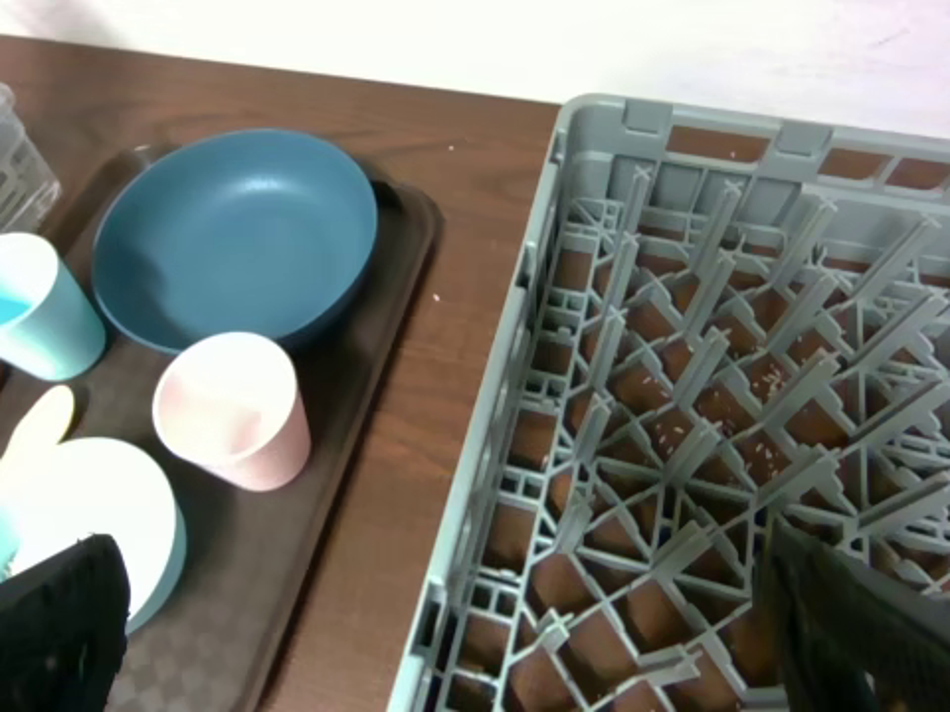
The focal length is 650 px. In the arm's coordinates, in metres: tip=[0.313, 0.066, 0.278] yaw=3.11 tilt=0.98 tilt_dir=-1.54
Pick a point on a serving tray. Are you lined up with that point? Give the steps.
Serving tray: at (274, 534)
Spot straight below the gripper: (476, 703)
Error right in the picture: about -0.119 m
Error up in the picture: about 0.089 m
Picture right, in the arm's axes = (cos(yaw), sin(yaw)) = (cos(3.11), sin(3.11)) = (-1.000, 0.032)
Picture up, in the arm's axes = (-sin(yaw), cos(yaw)) = (-0.032, -1.000)
Move = error right * picture right + error up * picture up = -0.119 * (-1.000, 0.032) + 0.089 * (-0.032, -1.000) = (0.116, -0.093) m
Target = tip + move = (0.313, 0.066) + (0.116, -0.093) = (0.429, -0.027) m
Distance to move = sqrt(0.116^2 + (-0.093)^2) = 0.149 m
Lined up (within 0.02 m)? 0.149 >= 0.02, so no
